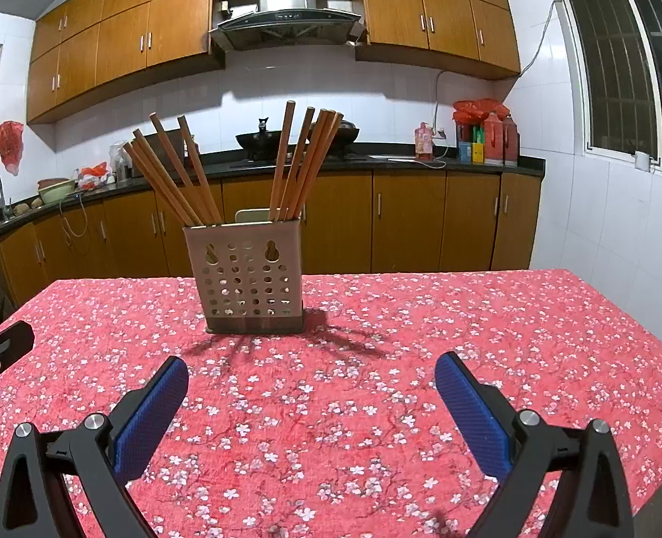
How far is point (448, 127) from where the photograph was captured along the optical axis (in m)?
1.856

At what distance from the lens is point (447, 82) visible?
5.660 feet

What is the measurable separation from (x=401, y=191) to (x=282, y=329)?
4.145ft

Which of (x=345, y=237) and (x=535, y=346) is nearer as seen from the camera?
(x=535, y=346)

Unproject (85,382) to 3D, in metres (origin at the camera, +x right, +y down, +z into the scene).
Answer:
(-0.282, 0.132, 0.238)

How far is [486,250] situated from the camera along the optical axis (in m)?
1.633

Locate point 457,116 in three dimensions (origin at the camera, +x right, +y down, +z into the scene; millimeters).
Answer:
(895, -1055, 1750)

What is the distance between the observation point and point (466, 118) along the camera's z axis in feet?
5.602

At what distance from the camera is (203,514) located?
5.54 inches

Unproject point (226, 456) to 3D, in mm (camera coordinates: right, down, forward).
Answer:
(-81, 150, 193)

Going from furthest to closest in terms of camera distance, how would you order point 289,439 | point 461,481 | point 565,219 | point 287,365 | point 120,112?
point 120,112 → point 565,219 → point 287,365 → point 289,439 → point 461,481

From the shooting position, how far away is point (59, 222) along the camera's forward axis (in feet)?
4.028

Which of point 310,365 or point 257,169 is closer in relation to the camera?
point 310,365

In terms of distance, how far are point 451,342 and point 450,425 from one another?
0.129m

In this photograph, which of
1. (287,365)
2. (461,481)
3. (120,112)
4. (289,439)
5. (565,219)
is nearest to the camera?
(461,481)

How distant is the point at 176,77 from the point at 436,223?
1.916 metres

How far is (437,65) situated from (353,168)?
3.692 feet

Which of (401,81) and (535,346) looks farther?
(401,81)

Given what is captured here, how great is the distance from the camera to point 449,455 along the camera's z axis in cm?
19.1

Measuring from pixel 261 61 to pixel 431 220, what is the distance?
4.867 ft

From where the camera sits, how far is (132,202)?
4.277 feet

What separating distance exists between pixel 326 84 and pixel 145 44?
1202 millimetres

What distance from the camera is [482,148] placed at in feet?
5.532
